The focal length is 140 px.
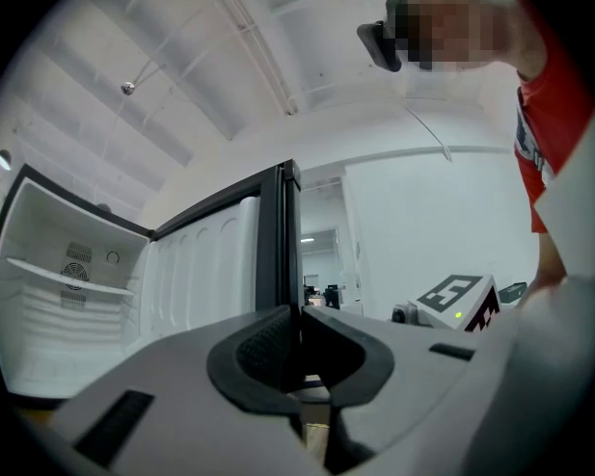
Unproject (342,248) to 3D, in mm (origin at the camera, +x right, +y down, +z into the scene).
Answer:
(976, 219, 3049)

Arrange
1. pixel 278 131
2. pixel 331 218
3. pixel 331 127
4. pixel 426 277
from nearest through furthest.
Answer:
pixel 426 277
pixel 331 127
pixel 278 131
pixel 331 218

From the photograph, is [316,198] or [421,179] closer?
[421,179]

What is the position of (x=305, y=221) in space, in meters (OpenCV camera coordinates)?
(0.194, -0.427, 3.637)

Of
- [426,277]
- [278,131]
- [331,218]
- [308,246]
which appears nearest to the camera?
[426,277]

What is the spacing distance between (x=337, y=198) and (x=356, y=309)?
261.9cm

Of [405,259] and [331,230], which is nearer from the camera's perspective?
[405,259]

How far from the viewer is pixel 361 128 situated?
133.1 centimetres

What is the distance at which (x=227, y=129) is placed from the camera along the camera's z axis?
7.105ft

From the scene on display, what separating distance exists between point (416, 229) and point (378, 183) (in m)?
0.509

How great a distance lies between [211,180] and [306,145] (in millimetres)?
1538

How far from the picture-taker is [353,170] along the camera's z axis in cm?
127.7

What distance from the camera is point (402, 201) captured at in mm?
1039

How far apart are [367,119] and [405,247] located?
1554 mm

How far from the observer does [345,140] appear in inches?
52.83

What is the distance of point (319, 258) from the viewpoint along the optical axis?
274.56 inches

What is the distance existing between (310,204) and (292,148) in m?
2.182

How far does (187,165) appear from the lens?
283.1 cm

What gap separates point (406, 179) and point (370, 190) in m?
0.354

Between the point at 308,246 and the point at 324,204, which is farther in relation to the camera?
the point at 308,246

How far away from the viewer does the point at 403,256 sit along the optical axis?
93.8 centimetres

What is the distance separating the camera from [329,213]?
11.369 feet

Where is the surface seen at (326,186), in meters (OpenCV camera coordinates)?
(0.685, -1.224, 3.299)
